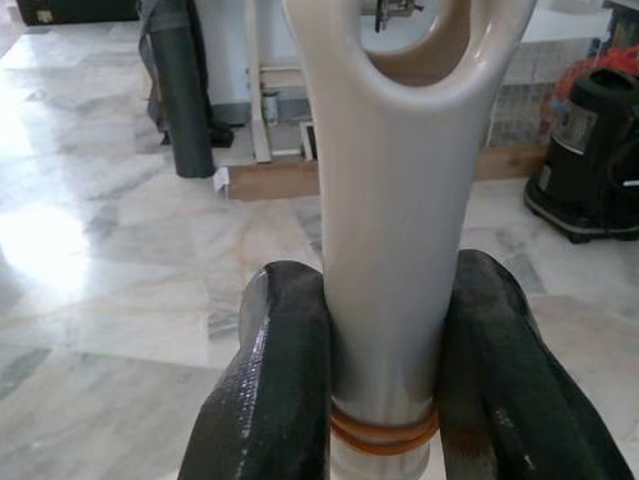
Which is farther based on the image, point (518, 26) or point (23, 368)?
point (23, 368)

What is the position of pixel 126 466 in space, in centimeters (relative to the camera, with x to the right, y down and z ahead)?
(-33.6, 39.7, 91.1)

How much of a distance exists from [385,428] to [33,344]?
124.2 cm

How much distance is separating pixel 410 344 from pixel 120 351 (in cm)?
115.1

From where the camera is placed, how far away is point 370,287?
0.07 meters

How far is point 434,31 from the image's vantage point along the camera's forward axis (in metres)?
0.08

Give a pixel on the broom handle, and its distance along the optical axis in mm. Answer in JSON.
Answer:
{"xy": [385, 210], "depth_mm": 66}

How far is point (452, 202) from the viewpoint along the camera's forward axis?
69 millimetres

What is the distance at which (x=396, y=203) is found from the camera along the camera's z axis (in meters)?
0.07

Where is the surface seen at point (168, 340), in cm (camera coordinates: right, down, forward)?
(-32.7, 21.9, 114.6)

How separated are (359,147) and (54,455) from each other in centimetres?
106.7

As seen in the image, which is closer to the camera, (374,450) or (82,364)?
(374,450)

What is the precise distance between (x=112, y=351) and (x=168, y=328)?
0.405 feet

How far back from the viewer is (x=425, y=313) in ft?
0.25

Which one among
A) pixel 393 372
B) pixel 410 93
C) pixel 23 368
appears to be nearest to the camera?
pixel 410 93

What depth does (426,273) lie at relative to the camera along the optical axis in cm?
7.2

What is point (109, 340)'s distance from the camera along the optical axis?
114.9cm

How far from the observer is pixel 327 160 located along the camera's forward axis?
69mm
